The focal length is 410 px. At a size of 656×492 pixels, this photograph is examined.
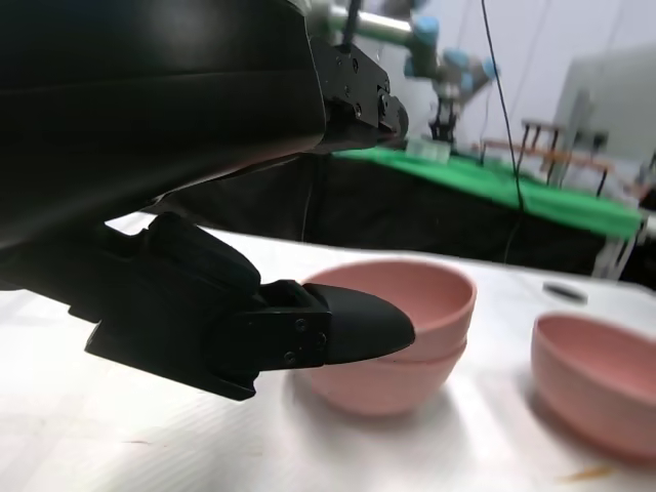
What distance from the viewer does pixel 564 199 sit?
1.003 meters

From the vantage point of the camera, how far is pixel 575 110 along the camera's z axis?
1489mm

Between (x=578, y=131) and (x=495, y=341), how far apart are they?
4.747 feet

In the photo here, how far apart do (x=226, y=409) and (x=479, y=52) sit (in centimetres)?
221.0

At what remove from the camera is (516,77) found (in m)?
2.043

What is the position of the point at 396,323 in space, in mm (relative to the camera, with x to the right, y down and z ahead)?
(21, 26, 134)

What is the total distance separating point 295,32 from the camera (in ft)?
0.262

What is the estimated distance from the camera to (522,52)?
201.0 cm

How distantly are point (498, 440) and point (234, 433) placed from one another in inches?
6.51

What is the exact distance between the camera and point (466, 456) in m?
0.240

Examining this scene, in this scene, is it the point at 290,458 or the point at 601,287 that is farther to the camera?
the point at 601,287

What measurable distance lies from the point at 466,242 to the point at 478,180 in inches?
5.90

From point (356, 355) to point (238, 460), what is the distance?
12.5 cm

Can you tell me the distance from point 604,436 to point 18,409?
340 millimetres

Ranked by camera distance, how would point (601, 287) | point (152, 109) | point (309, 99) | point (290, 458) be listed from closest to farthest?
1. point (152, 109)
2. point (309, 99)
3. point (290, 458)
4. point (601, 287)

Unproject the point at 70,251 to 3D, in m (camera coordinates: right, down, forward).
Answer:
(-0.051, 0.001, 0.078)

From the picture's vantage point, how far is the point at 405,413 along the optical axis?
0.266 metres

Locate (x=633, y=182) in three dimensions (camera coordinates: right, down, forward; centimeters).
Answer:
(117.7, -24.7, 157.6)

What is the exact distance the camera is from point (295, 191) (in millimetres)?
992

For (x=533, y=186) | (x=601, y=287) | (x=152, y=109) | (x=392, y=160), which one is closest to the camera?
(x=152, y=109)

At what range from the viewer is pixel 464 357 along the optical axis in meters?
0.353

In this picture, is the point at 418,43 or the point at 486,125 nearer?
the point at 418,43

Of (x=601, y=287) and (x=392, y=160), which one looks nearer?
(x=601, y=287)
